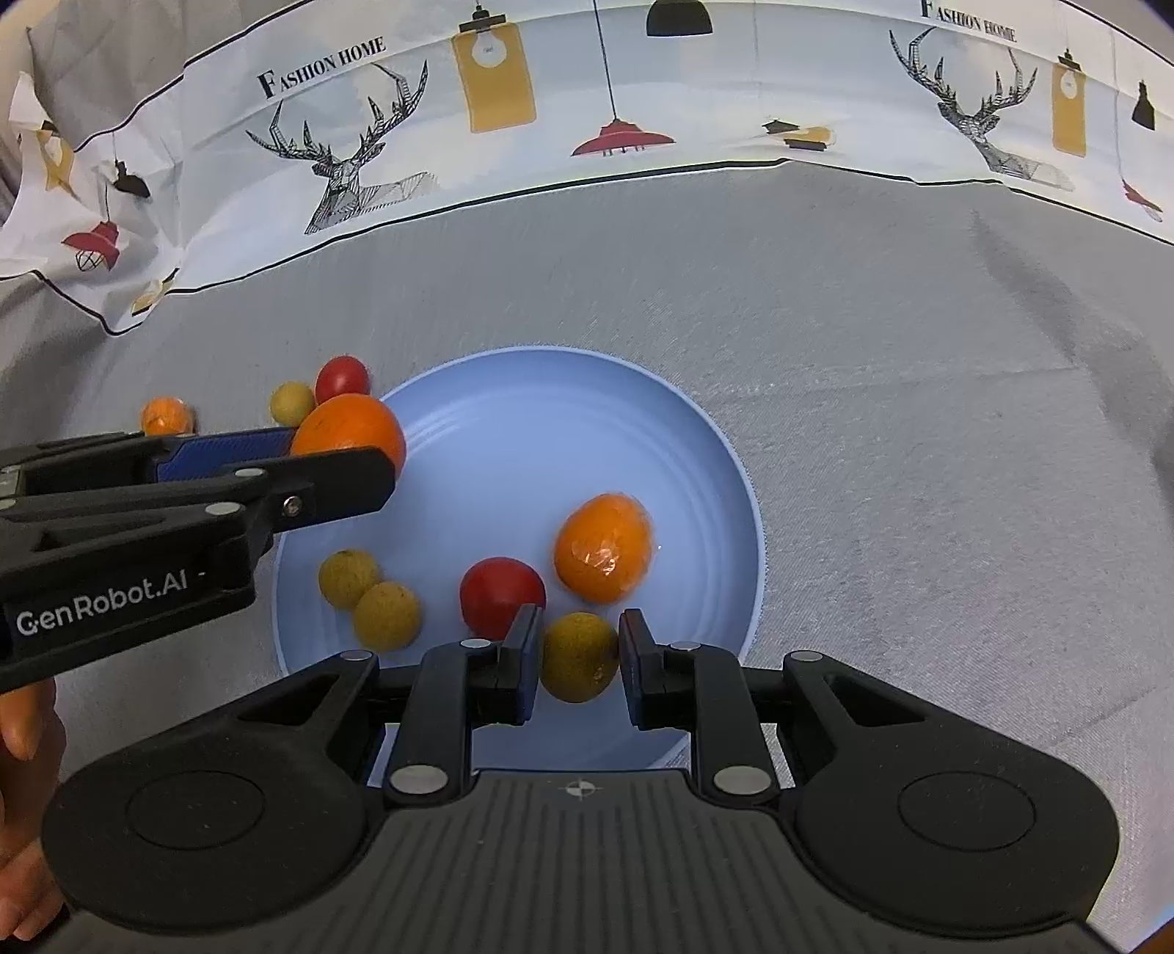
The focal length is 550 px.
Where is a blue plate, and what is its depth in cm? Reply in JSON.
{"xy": [705, 470], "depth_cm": 21.7}
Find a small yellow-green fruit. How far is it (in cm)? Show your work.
Location: (578, 657)
Opposite edges: (575, 704), (585, 612)
Size in the image = √((585 − 575)² + (704 − 612)²) = 93 px
Real size ≈ 2.4 cm
Depth = focal length × real size / size in the image = 550 × 2.4 / 93 = 14.2 cm
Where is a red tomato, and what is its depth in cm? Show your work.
Location: (501, 596)
Opposite edges: (464, 620), (532, 568)
Size in the image = √((532 − 464)² + (620 − 568)²) = 86 px
Real size ≈ 3.2 cm
Depth = focal length × real size / size in the image = 550 × 3.2 / 86 = 20.5 cm
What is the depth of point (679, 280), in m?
0.293
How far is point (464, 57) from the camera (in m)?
0.369
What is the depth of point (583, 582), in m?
0.192
